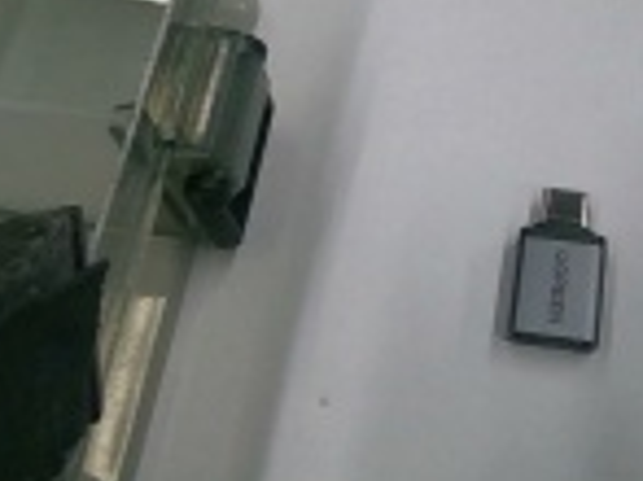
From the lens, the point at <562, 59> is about 168 mm away.
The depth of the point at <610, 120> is 162 mm.
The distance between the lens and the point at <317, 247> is 161 mm.
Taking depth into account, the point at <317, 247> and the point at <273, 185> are 14 mm apart.
